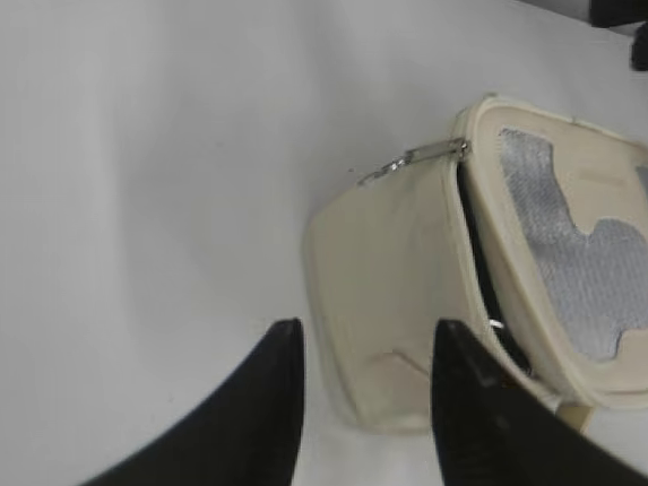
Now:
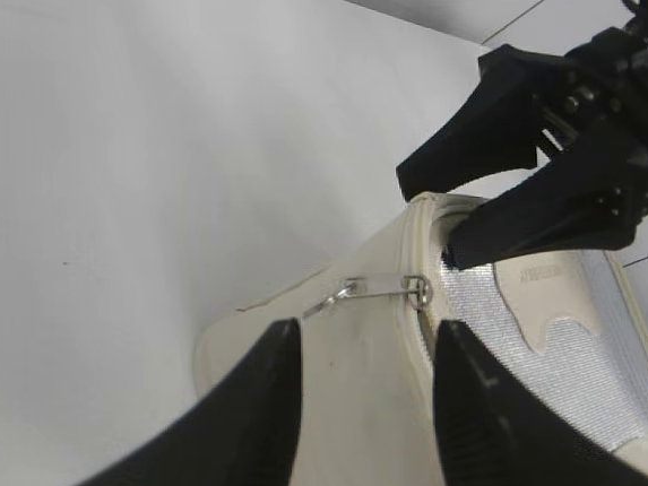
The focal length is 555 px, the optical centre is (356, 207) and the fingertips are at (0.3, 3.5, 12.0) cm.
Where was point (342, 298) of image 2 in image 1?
[403, 164]
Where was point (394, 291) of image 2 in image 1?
[442, 151]
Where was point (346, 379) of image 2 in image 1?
[400, 229]
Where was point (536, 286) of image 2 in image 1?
[594, 185]
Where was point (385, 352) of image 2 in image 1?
[430, 201]
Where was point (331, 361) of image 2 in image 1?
[388, 217]
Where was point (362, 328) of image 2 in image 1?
[416, 186]
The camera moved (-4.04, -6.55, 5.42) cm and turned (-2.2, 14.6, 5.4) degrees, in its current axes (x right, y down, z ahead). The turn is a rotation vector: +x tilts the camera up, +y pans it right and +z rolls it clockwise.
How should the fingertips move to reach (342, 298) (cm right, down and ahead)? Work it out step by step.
Same point in image 1: (403, 164)
Lens distortion: small
Corrected for the turn = (403, 164) rotated by (2.2, -14.6, -5.4) degrees = (255, 144)
Shift in y = 144 − 298 = -154 px
Pixels from centre = 144 − 207 = -63 px
Depth = (focal length × move down − pixels from centre × move ahead) / shift = (555 × (-6.55) − (-63) × 5.42) / (-154) = (-3635.25 − (-341.46)) / (-154) = -3293.79 / (-154) = 21.4 cm
Right of the camera = (x − centre x) × depth / focal length = (342 − 356) × 21.4 / 555 = -0.5 cm
Down from the camera = (y − centre y) × depth / focal length = (298 − 207) × 21.4 / 555 = 3.5 cm
From the fingertips = (right, down, depth) − fingertips = (-0.5, 3.5, 21.4) − (0.3, 3.5, 12.0) = (-0.8, 0.0, 9.4) cm
Between the fingers? no
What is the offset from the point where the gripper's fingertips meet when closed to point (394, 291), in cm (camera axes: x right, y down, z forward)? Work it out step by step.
Same point in image 1: (442, 151)
Lens distortion: small
Corrected for the turn = (442, 151) rotated by (2.2, -14.6, -5.4) degrees = (293, 128)
Shift in y = 128 − 291 = -163 px
Pixels from centre = 128 − 207 = -79 px
Depth = (focal length × move down − pixels from centre × move ahead) / shift = (555 × (-6.55) − (-79) × 5.42) / (-163) = (-3635.25 − (-428.18)) / (-163) = -3207.07 / (-163) = 19.7 cm
Right of the camera = (x − centre x) × depth / focal length = (394 − 356) × 19.7 / 555 = 1.3 cm
Down from the camera = (y − centre y) × depth / focal length = (291 − 207) × 19.7 / 555 = 3.0 cm
From the fingertips = (right, down, depth) − fingertips = (1.3, 3.0, 19.7) − (0.3, 3.5, 12.0) = (1.0, -0.5, 7.7) cm
Between the fingers? no
